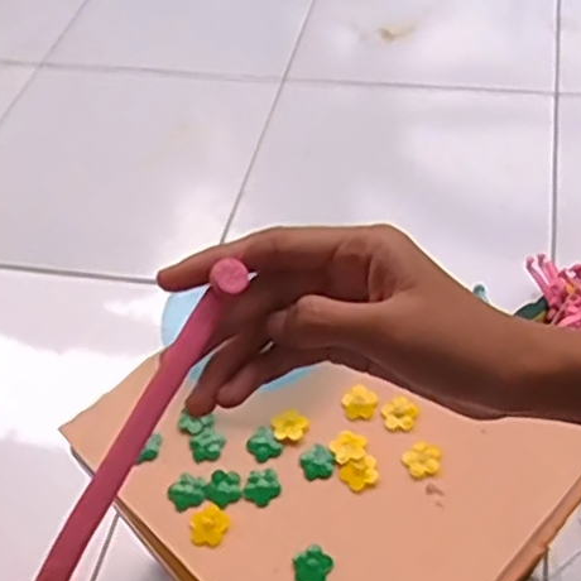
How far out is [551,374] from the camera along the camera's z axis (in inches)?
10.87

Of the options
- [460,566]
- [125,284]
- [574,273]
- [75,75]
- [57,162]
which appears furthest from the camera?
[75,75]

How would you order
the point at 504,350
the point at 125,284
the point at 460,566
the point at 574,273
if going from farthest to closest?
the point at 125,284, the point at 574,273, the point at 460,566, the point at 504,350

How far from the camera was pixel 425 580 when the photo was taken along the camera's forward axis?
0.458m

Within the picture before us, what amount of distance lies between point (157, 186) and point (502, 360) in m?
0.852

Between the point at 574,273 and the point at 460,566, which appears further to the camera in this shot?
the point at 574,273

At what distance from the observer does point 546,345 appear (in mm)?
283

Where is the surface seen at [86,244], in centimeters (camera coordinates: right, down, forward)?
(-25.9, -6.0, 102.0)

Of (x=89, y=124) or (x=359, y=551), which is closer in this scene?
(x=359, y=551)

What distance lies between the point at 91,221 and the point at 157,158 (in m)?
0.133

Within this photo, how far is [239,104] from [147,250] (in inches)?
10.90

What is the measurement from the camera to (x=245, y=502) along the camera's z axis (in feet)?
1.647

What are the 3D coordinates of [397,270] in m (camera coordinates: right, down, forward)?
(0.038, -0.007, 0.279)

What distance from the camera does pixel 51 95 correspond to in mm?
1209

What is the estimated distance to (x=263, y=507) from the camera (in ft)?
1.639

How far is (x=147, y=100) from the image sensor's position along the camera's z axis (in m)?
1.183

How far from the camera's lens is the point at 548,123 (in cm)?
105.0

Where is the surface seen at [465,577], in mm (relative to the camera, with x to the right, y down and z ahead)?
(101, 165, 454)

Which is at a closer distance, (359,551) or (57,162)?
(359,551)

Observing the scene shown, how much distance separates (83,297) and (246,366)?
2.121 feet

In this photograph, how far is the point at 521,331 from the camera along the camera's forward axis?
0.938 ft

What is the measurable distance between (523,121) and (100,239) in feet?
1.945

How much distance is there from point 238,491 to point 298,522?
0.044 metres
